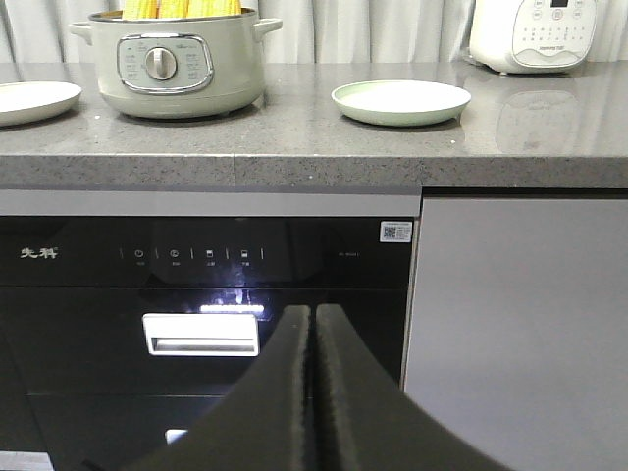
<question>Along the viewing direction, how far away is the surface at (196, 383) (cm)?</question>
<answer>76.4cm</answer>
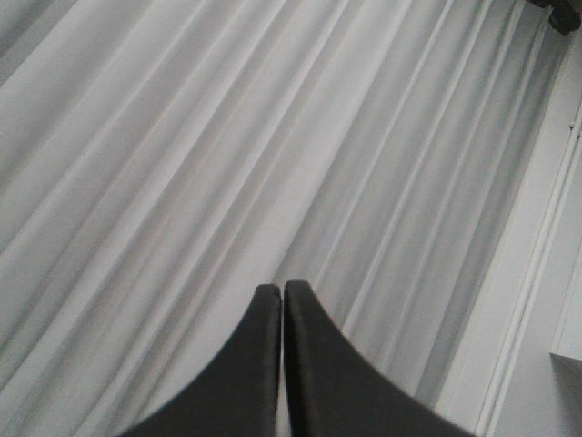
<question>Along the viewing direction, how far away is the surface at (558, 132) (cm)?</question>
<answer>148.4cm</answer>
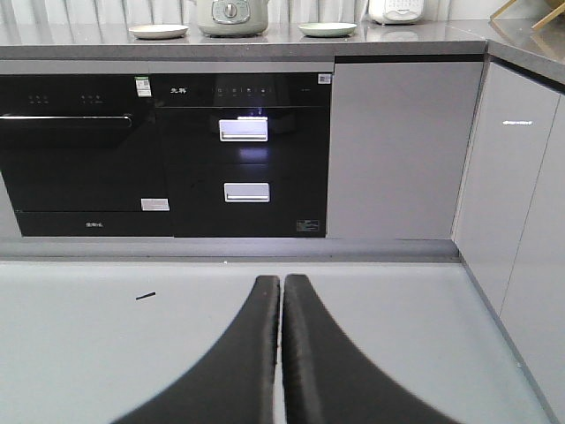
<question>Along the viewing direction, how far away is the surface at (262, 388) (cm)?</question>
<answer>6.8cm</answer>
